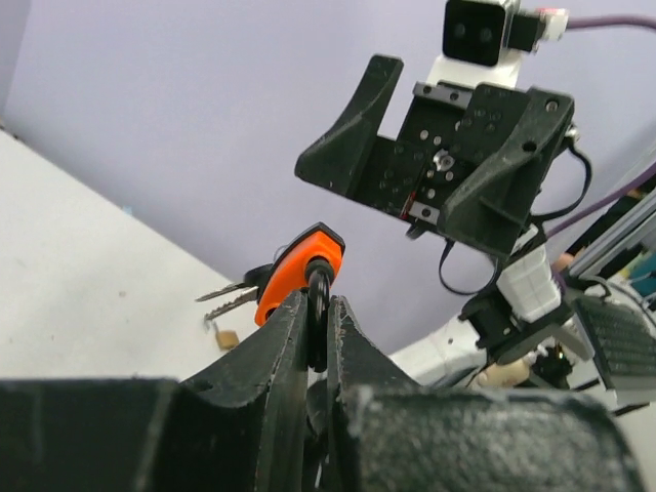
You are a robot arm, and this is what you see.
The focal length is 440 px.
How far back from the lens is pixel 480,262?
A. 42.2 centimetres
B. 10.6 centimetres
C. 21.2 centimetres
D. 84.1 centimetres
D
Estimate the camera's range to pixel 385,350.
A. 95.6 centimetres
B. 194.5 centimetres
A
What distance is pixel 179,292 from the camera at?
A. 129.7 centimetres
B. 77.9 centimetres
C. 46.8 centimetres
B
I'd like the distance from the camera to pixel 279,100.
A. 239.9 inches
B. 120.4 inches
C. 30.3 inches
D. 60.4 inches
C
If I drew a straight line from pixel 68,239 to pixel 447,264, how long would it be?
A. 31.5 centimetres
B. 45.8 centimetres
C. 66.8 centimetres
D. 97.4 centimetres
C
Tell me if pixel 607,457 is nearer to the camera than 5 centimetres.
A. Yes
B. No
A
